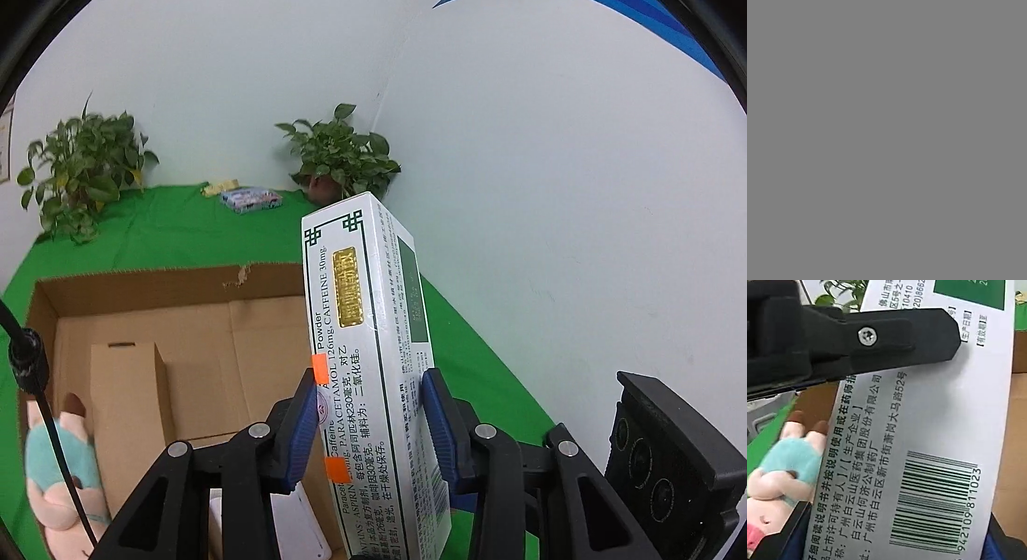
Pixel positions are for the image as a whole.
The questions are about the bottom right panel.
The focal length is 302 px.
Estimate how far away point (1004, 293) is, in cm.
11.6
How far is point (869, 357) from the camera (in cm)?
9.0
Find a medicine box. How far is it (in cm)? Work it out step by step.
Position in the image: (929, 431)
Edge pixels: (838, 389), (1006, 422)
Size in the image = √((1006 - 838)² + (422 - 389)²) = 171 px
Real size ≈ 6.2 cm
Depth = focal length × real size / size in the image = 302 × 6.2 / 171 = 10.9 cm
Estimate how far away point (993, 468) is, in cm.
10.2
